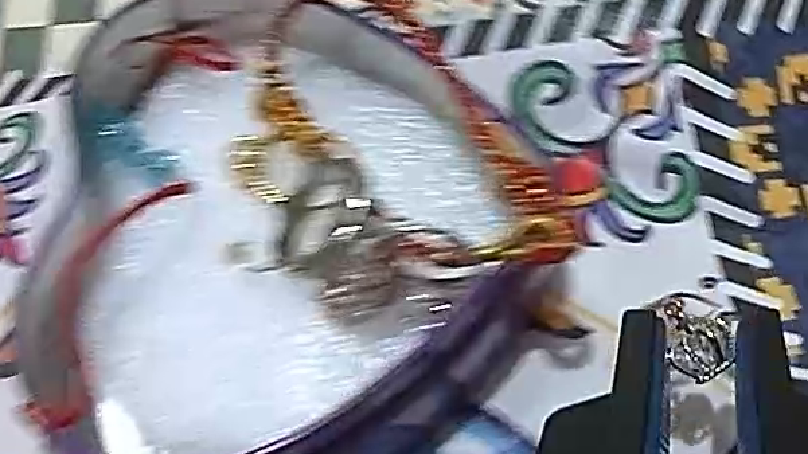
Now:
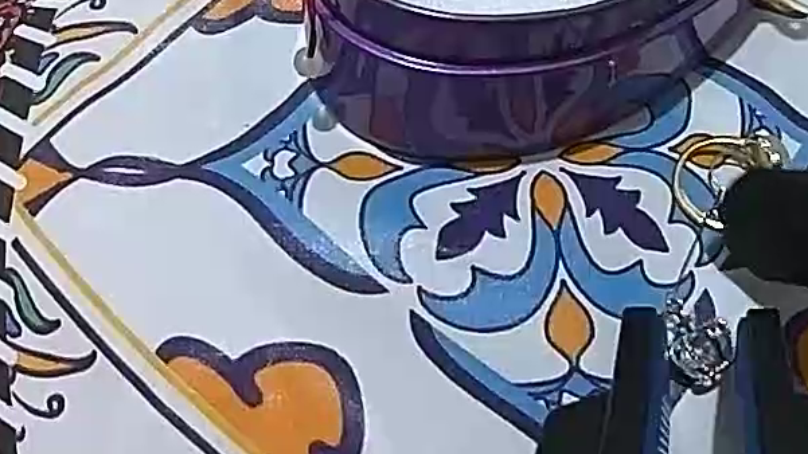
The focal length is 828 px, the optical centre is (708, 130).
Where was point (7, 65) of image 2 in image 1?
out of view
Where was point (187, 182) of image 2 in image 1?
out of view
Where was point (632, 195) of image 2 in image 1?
out of view
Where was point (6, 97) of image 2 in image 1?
out of view
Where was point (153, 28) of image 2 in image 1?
out of view
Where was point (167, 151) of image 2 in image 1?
out of view
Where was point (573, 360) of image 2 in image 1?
out of view
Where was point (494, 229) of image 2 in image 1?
out of view
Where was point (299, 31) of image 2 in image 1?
hidden
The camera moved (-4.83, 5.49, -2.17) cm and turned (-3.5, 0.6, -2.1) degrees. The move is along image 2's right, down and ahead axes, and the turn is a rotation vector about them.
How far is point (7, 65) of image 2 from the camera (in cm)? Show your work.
Match in image 1: out of view, so can't triangulate
Depth by eye ≈ 11.5 cm
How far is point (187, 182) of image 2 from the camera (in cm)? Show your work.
Match in image 1: out of view, so can't triangulate
Depth by eye ≈ 11.5 cm
